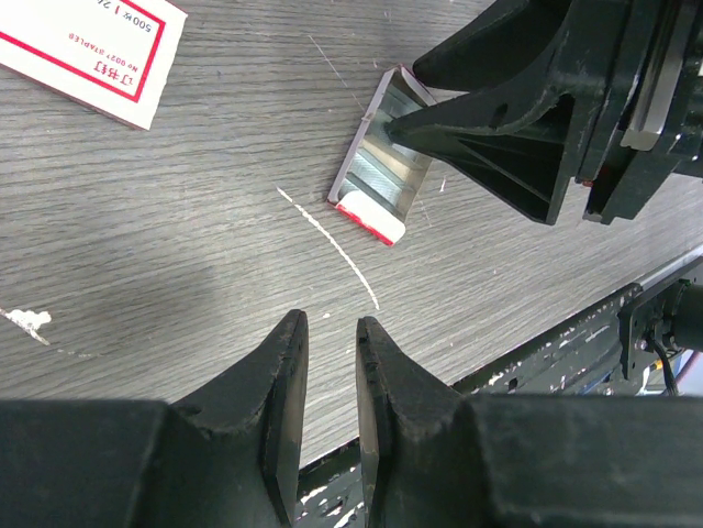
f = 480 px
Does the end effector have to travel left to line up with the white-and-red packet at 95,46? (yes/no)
Yes.

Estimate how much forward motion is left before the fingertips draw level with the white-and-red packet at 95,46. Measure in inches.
2.0 inches.

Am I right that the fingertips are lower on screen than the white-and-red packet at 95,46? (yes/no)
Yes.

